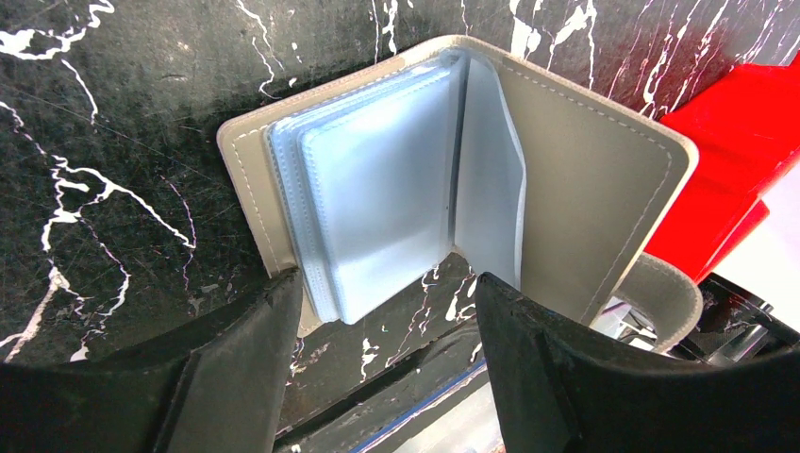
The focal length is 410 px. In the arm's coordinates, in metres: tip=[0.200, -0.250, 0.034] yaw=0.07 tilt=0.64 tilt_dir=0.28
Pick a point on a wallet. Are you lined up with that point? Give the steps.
Wallet: at (387, 179)
Spot straight below the gripper: (372, 264)
Gap right in the picture: about 0.007 m
Gap up in the picture: about 0.037 m
Picture right, in the arm's axes = (cos(yaw), sin(yaw)) = (cos(0.07), sin(0.07)) = (0.998, 0.070)
Picture up, in the arm's axes = (-sin(yaw), cos(yaw)) = (-0.070, 0.998)
Move = gap right * picture right + gap up * picture up = 0.007 * (0.998, 0.070) + 0.037 * (-0.070, 0.998) = (0.004, 0.037) m
New position = tip + move = (0.200, -0.250) + (0.004, 0.037) = (0.204, -0.213) m
Length of the move = sqrt(0.004^2 + 0.037^2) = 0.037 m
Lined up (within 0.02 m)? 0.037 >= 0.02, so no
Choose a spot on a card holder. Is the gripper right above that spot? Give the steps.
Card holder: at (585, 189)
Spot straight below the gripper: (372, 264)
Gap right in the picture: about 0.044 m
Gap up in the picture: about 0.044 m
Picture right, in the arm's axes = (cos(yaw), sin(yaw)) = (cos(0.07), sin(0.07)) = (0.998, 0.070)
Picture up, in the arm's axes = (-sin(yaw), cos(yaw)) = (-0.070, 0.998)
Move = gap right * picture right + gap up * picture up = 0.044 * (0.998, 0.070) + 0.044 * (-0.070, 0.998) = (0.041, 0.047) m
New position = tip + move = (0.200, -0.250) + (0.041, 0.047) = (0.241, -0.203) m
Length of the move = sqrt(0.041^2 + 0.047^2) = 0.062 m
Lined up (within 0.02 m)? 0.062 >= 0.02, so no
